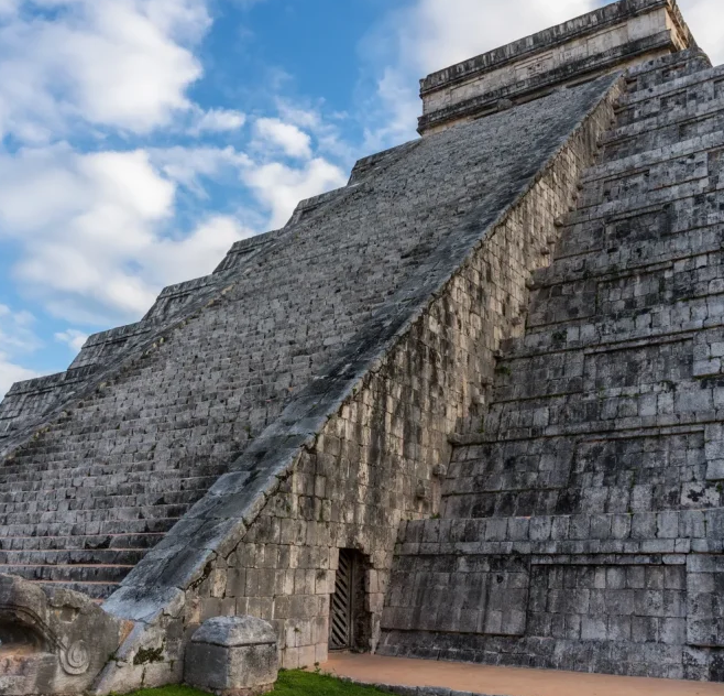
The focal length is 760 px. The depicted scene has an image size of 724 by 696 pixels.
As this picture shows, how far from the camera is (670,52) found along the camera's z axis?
2080 cm

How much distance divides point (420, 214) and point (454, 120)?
35.7 feet

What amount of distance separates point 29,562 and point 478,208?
361 inches

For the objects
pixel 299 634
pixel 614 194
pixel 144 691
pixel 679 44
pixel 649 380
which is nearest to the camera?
pixel 144 691

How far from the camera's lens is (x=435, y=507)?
32.2 ft

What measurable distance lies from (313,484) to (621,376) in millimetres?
4603

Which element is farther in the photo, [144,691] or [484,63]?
[484,63]

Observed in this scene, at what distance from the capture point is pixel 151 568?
6.86 meters

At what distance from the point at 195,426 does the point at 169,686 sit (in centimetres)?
436

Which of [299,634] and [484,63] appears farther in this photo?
[484,63]

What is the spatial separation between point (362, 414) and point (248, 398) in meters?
2.14

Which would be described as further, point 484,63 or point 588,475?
point 484,63

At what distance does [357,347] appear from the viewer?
32.5ft

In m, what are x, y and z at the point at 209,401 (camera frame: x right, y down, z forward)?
(-2.12, 0.74, 10.66)

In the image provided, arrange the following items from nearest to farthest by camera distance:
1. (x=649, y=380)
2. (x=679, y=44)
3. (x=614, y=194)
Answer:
1. (x=649, y=380)
2. (x=614, y=194)
3. (x=679, y=44)

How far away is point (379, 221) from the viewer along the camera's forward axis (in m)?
15.6

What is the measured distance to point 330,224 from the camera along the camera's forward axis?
16.7 metres

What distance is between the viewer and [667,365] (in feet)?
32.5

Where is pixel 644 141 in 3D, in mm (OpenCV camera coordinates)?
(6037, -4412, 16399)

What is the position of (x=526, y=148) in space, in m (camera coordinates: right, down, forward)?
(3.54, -4.30, 16.52)

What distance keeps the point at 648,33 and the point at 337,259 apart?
12952 mm

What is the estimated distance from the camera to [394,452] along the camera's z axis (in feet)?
30.6

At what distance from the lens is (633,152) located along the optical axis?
16146 mm
